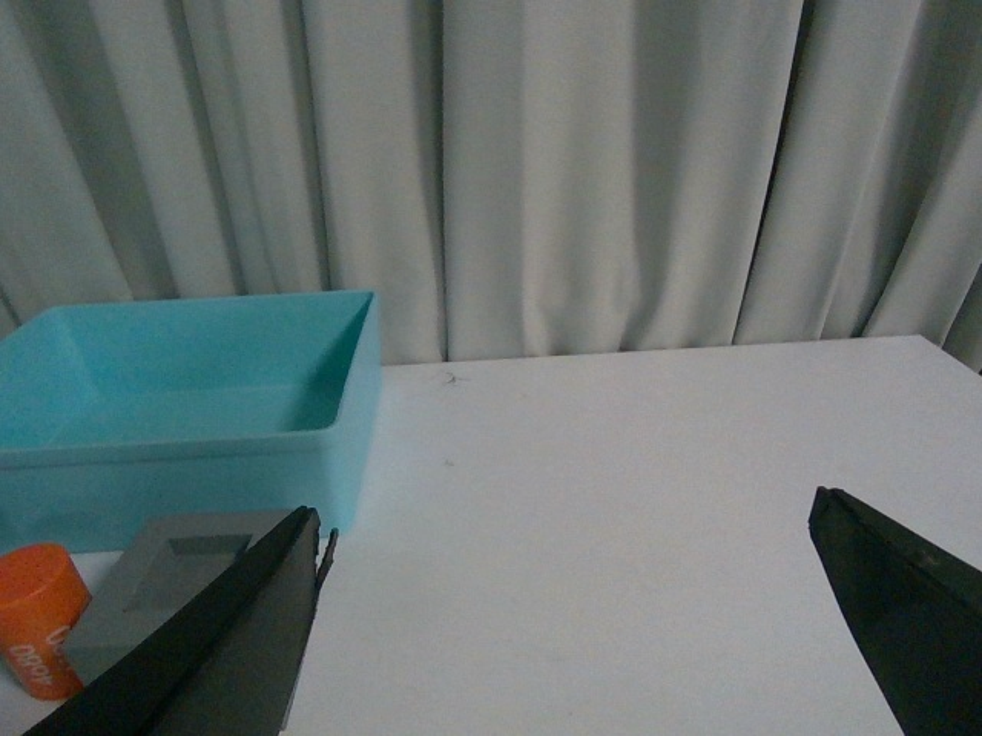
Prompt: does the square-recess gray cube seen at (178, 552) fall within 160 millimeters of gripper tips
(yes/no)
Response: no

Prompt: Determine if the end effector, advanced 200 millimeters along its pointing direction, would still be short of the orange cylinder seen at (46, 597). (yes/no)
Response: no

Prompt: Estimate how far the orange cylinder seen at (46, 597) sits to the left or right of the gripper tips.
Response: My estimate is 24.6 centimeters left.

